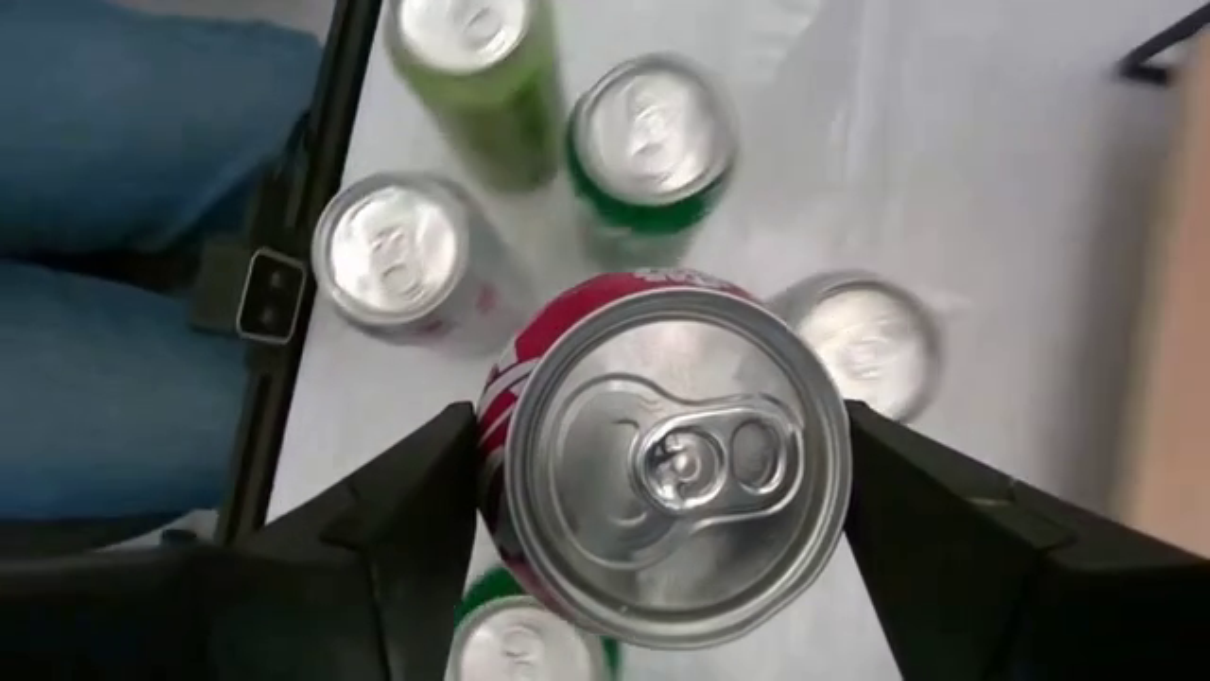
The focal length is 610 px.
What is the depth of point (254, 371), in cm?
33.4
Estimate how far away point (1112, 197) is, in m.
0.34
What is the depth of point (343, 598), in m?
0.06
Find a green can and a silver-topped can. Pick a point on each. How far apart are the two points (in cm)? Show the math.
Green can: at (473, 46), depth ≈ 22.2 cm
Silver-topped can: at (666, 470), depth ≈ 9.4 cm
Difference in the image plane ≈ 14.0 cm
Depth difference = 22.2 − 9.4 = 12.8 cm
Straight-line distance = √(difference in the image plane² + depth difference²) = √(14.0² + 12.8²) = 19.0 cm
